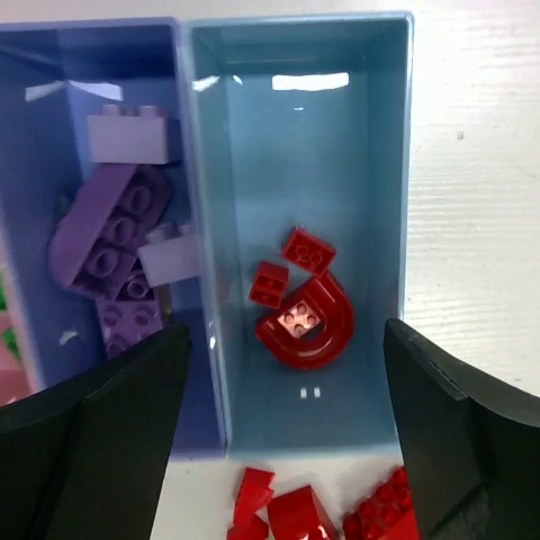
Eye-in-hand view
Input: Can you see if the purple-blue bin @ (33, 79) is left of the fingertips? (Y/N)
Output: Y.
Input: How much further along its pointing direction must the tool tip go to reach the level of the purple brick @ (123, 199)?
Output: 2.7 inches.
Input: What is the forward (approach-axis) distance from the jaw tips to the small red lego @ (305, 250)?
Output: 2.8 inches.
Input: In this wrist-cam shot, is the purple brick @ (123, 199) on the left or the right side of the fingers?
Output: Left.
